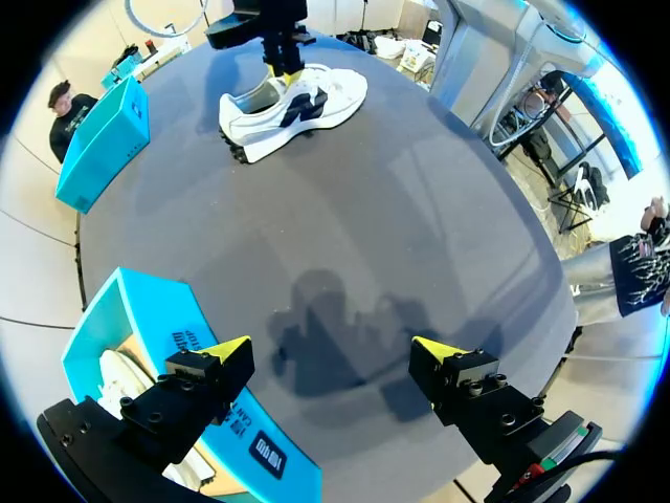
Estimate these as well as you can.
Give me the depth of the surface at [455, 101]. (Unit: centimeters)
56.5 cm
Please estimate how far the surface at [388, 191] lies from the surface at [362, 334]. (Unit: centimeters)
21.7 cm
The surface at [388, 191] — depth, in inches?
12.9 in
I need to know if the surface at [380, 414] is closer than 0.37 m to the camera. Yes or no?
Yes
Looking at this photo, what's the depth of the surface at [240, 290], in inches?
11.3 in
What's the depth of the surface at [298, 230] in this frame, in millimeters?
310 mm
